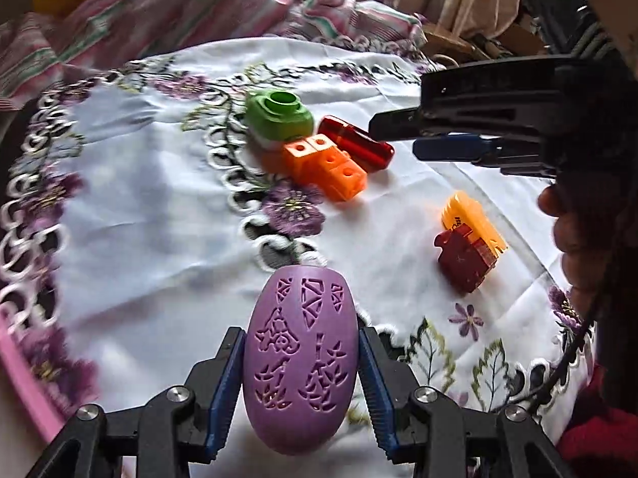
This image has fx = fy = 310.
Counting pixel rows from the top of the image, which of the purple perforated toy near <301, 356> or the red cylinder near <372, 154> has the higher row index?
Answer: The purple perforated toy
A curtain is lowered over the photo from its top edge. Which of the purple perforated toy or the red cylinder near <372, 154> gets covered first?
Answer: The red cylinder
